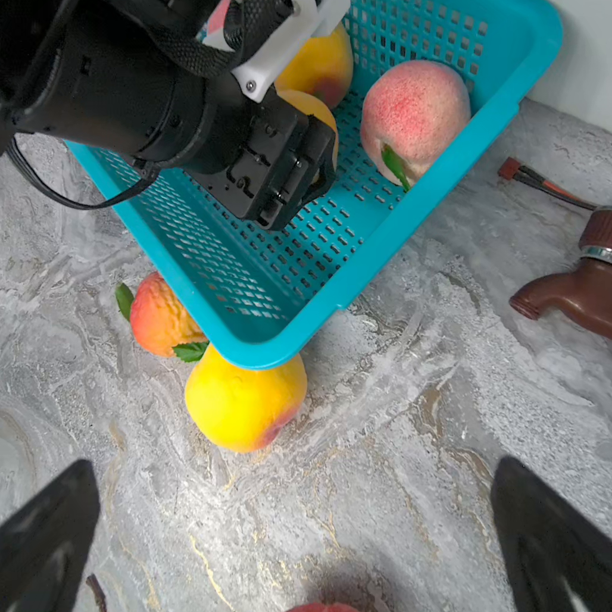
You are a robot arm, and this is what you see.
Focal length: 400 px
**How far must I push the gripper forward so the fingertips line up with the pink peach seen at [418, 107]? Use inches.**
8.2

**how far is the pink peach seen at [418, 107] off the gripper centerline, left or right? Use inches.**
right: 2.9

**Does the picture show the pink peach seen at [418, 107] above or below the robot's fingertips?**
above

